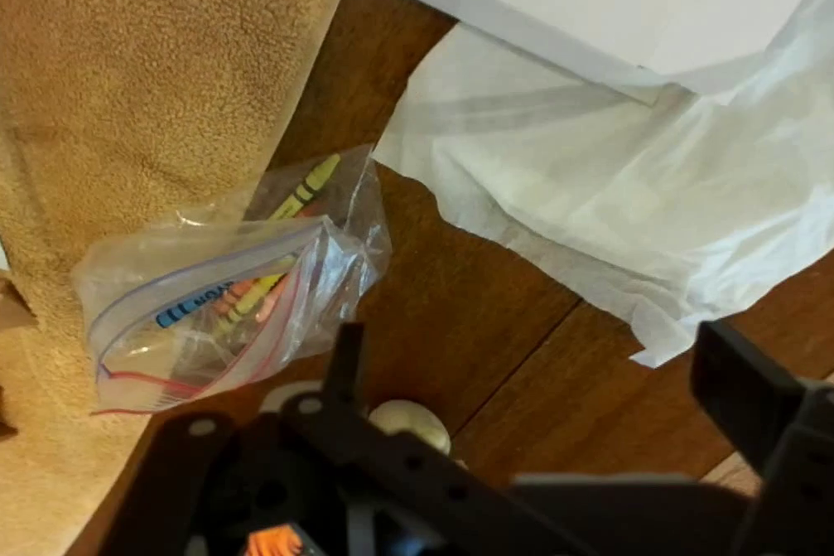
* **the bag at [219, 293] actual length (cm):** 13.5
* **the towel at [108, 74] distance from viewpoint (cm):** 25.4
